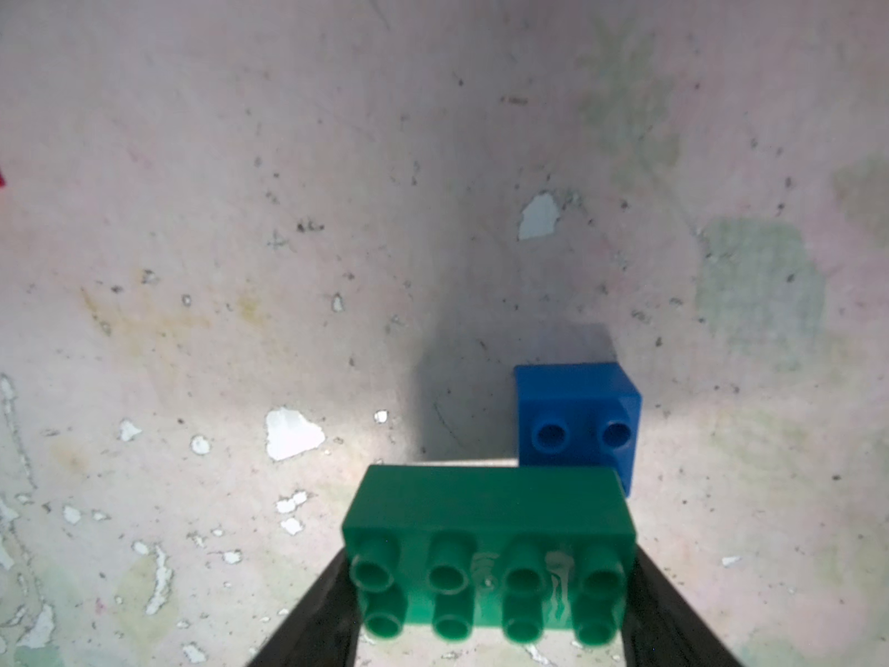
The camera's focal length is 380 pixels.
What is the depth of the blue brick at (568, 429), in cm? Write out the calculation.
Physical span ≈ 3.0 cm
Edge pixels: (518, 429), (638, 429)
Apparent span = 638 - 518 = 120 px
Distance = focal length × physical span / apparent span = 380 × 3.0 / 120 = 9.5 cm
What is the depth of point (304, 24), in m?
0.085
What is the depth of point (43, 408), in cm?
12.2
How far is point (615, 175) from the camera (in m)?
0.094
